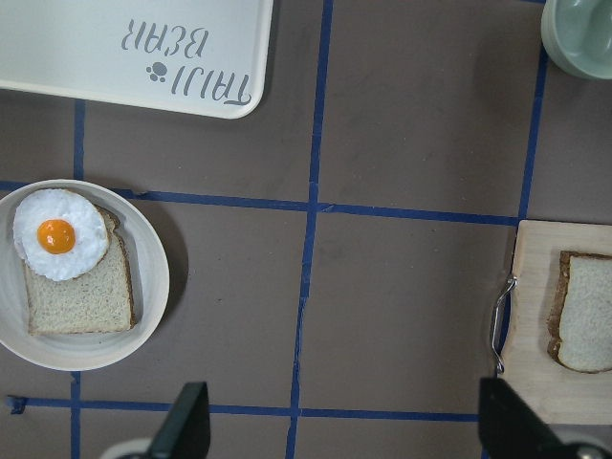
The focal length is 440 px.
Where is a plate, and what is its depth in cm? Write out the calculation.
Pixel: (88, 351)
Edge pixels: (84, 182), (84, 369)
Size in pixels = 369 - 182 = 187 px
Physical size ≈ 19.9 cm
Distance = focal length * physical size / size in pixels = 440 * 19.9 / 187 = 46.8 cm
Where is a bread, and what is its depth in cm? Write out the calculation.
Pixel: (580, 315)
Edge pixels: (579, 253), (579, 371)
Size in pixels = 371 - 253 = 118 px
Physical size ≈ 13.8 cm
Distance = focal length * physical size / size in pixels = 440 * 13.8 / 118 = 51.5 cm
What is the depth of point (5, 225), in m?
0.443
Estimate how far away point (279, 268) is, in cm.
48.6
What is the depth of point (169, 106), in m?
0.451
